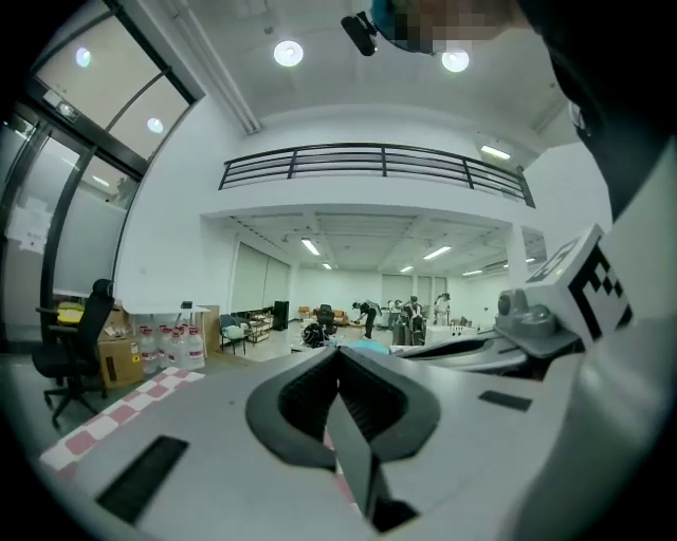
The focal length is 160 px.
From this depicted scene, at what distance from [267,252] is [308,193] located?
3.386 m

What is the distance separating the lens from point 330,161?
2320mm

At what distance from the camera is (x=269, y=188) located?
2.168 meters

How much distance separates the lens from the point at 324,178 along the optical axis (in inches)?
81.52

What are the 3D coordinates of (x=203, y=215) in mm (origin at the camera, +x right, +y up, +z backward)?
(-2442, 1015, -2344)

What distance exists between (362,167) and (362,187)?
57.5 centimetres

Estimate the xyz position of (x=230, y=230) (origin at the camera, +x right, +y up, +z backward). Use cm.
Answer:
(-241.3, 89.1, -317.1)

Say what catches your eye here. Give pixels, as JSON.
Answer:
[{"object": "office chair", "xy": [69, 354]}, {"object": "red-and-white checked tablecloth", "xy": [99, 422]}, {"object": "cardboard box", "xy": [119, 358]}]

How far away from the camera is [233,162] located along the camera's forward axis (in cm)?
258.2

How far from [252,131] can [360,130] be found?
2.574 meters

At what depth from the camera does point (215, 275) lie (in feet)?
9.298

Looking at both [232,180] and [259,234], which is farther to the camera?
[259,234]

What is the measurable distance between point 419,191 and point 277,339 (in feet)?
15.716

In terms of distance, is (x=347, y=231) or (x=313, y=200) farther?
(x=347, y=231)

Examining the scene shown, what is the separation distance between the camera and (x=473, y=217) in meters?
1.866

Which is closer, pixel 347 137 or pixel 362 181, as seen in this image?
pixel 362 181

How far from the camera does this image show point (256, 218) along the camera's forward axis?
10.215 feet

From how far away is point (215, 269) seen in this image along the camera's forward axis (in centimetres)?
282.9
